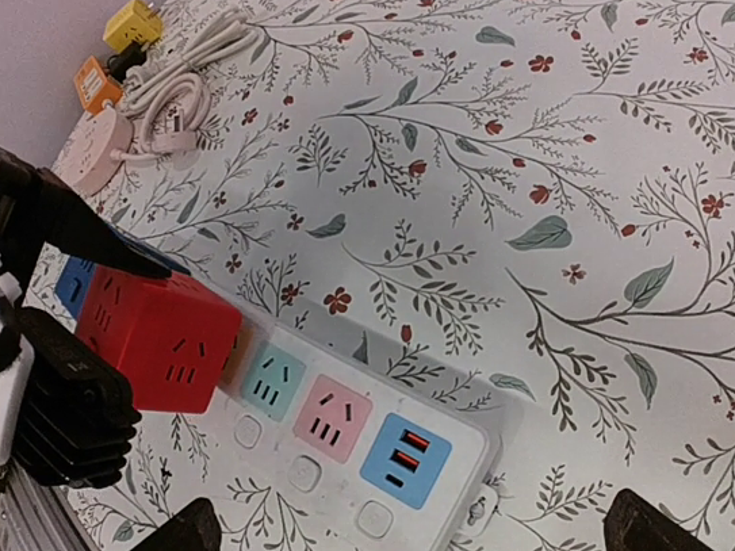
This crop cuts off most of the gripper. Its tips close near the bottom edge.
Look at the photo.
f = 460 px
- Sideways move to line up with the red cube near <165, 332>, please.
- 0.105 meters left or so.
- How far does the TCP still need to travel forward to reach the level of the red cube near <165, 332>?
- 0.095 meters forward.
